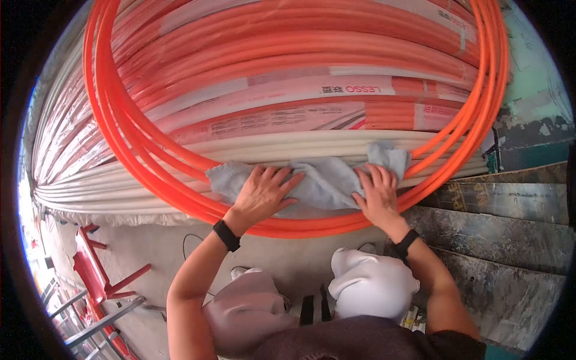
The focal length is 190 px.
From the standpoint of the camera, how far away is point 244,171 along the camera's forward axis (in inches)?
14.28

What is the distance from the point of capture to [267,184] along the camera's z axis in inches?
14.18

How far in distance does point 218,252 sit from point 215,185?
0.466 feet

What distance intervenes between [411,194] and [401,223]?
0.165 m

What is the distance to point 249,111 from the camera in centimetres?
39.0

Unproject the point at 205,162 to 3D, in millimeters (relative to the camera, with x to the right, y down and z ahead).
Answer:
(-198, -49, 350)

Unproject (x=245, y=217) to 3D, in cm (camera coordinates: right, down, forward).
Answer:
(-10.5, 5.9, 34.1)

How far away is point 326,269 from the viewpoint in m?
0.595

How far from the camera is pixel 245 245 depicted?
59.9 cm

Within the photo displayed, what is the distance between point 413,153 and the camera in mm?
408

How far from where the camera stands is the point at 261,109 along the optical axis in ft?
1.285

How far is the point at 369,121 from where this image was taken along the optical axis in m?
0.430

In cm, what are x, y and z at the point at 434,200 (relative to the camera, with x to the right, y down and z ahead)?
(45.1, 4.7, 50.6)

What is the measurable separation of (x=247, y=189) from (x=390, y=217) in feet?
1.010

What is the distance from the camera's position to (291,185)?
0.387 m
